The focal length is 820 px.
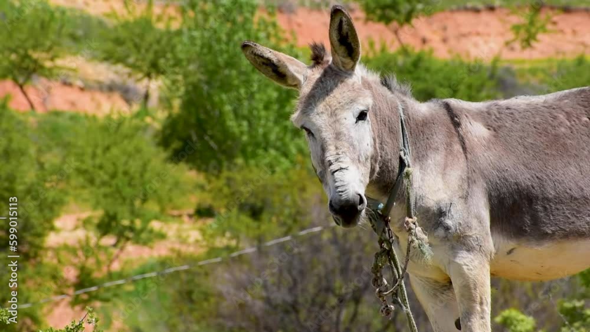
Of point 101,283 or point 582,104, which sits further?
point 101,283

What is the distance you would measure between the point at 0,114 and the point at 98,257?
240 inches

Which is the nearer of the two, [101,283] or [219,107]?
[101,283]

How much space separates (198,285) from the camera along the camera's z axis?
22.1 metres

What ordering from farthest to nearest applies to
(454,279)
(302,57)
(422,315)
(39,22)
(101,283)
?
(39,22), (302,57), (101,283), (422,315), (454,279)

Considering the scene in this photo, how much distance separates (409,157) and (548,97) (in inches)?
50.0

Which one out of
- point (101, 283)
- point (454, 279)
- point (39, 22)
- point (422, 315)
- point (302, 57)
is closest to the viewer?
point (454, 279)

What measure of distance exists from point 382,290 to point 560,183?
1375 millimetres

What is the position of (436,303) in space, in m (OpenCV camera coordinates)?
(0.95, 0.92, 5.50)

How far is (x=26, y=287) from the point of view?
81.0 ft

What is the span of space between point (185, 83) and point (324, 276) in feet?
65.3

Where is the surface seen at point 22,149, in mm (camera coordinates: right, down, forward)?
(-9016, -547, 27172)

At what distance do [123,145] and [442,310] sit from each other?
947 inches

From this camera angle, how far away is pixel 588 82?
36094mm

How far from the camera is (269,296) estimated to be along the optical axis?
64.5 ft

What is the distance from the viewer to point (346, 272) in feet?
65.5

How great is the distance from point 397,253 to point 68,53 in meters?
42.0

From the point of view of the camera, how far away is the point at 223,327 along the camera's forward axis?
2056 centimetres

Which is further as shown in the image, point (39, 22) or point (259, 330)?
point (39, 22)

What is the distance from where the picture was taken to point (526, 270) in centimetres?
553

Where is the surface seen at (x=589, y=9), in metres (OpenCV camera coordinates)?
(24.96, -13.27, 69.62)

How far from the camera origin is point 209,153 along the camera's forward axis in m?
36.9

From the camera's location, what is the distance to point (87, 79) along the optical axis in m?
48.4
